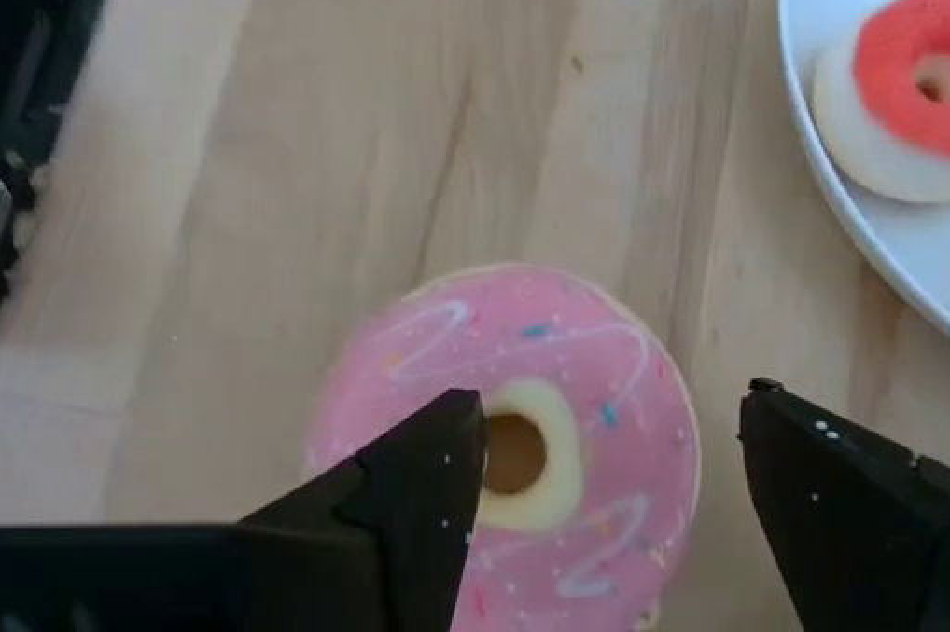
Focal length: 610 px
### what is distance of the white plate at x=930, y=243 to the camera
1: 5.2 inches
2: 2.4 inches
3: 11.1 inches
1

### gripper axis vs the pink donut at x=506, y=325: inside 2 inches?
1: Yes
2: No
1

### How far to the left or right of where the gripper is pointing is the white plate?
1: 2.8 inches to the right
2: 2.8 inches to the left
1

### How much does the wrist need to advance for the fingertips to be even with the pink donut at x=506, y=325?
0.6 inches

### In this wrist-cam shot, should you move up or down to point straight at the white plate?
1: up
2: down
1

